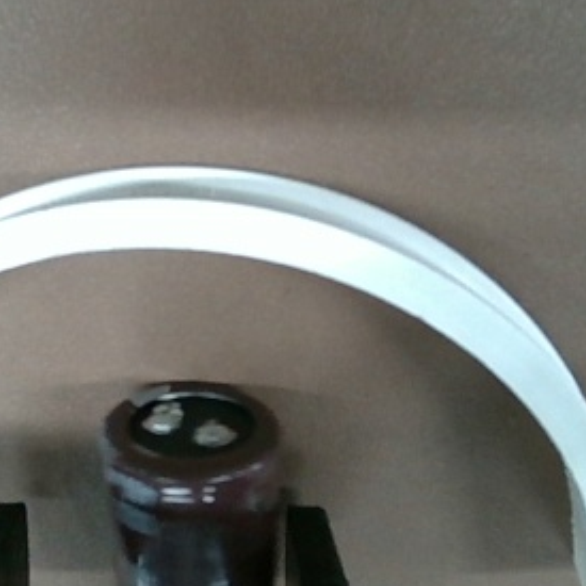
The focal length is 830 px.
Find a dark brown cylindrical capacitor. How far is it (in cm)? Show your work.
Pixel: (194, 576)
Endpoints: (118, 577), (273, 567)
Span in pixels = √((273 − 118)² + (577 − 567)²) = 155 px
True span ≈ 2.7 cm
Distance = focal length × true span / span in pixels = 830 × 2.7 / 155 = 14.5 cm
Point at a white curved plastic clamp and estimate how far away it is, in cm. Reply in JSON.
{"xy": [156, 214], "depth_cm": 11.8}
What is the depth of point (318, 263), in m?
0.12
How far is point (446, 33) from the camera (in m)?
0.13
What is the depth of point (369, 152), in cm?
13.5
